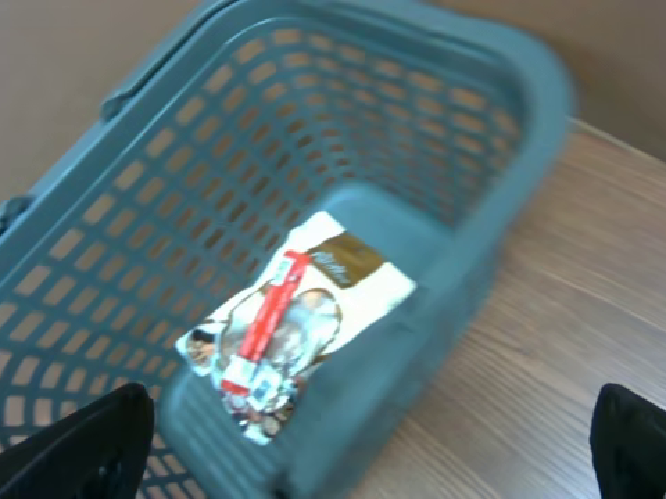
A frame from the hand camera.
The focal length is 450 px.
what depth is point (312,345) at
18.2 inches
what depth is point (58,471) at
2.9 inches
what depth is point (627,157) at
18.8 inches
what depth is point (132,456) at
3.7 inches
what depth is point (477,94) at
10.9 inches
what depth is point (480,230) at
8.0 inches
